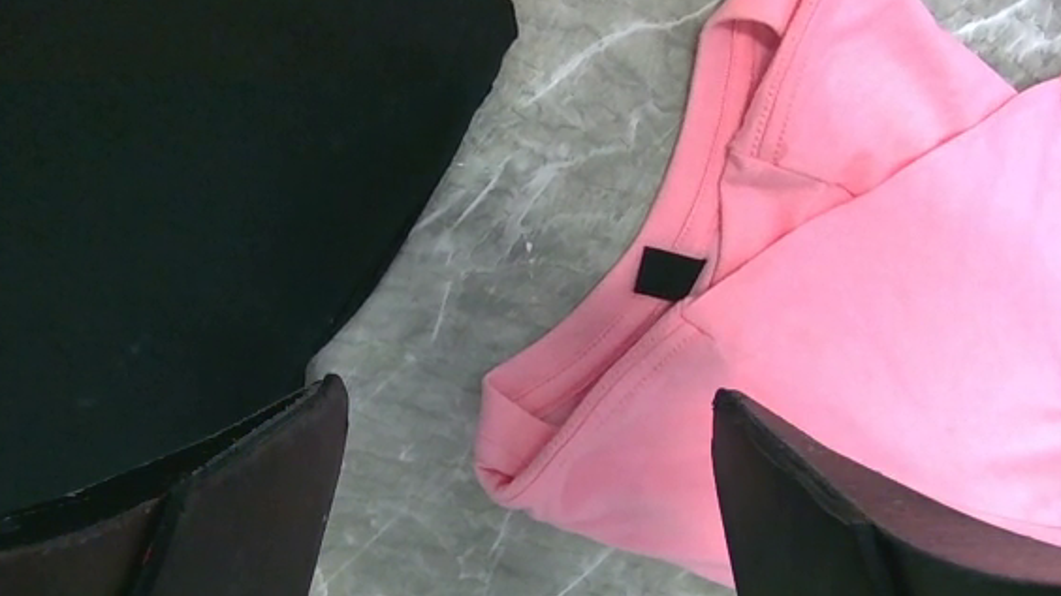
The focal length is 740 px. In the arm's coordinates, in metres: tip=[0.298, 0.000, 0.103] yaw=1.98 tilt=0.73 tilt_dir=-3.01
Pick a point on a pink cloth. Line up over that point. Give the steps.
Pink cloth: at (928, 239)
Going straight down, the gripper lands at: (471, 319)
Gap right in the image ≈ 0.159 m
Gap up in the image ≈ 0.025 m
Image right, in the arm's axes = (cos(yaw), sin(yaw)) = (cos(1.98), sin(1.98)) = (-0.398, 0.917)
Image up, in the arm's axes = (-sin(yaw), cos(yaw)) = (-0.917, -0.398)
Move = gap right × image right + gap up × image up = 0.159 × (-0.398, 0.917) + 0.025 × (-0.917, -0.398) = (-0.086, 0.136) m
New position = tip + move = (0.298, 0.000) + (-0.086, 0.136) = (0.212, 0.136) m
Length of the move = √((-0.086)² + 0.136²) = 0.161 m
Lined up before moving (within 0.02 m)? 0.161 ≥ 0.02, so no
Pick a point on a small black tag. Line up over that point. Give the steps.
Small black tag: at (668, 273)
Going straight down, the gripper lands at: (471, 319)
Gap right in the image ≈ 0.064 m
Gap up in the image ≈ 0.015 m
Image right, in the arm's axes = (cos(yaw), sin(yaw)) = (cos(1.98), sin(1.98)) = (-0.398, 0.917)
Image up, in the arm's axes = (-sin(yaw), cos(yaw)) = (-0.917, -0.398)
Move = gap right × image right + gap up × image up = 0.064 × (-0.398, 0.917) + 0.015 × (-0.917, -0.398) = (-0.039, 0.053) m
New position = tip + move = (0.298, 0.000) + (-0.039, 0.053) = (0.259, 0.053) m
Length of the move = √((-0.039)² + 0.053²) = 0.066 m
Lined up before moving (within 0.02 m)? 0.066 ≥ 0.02, so no
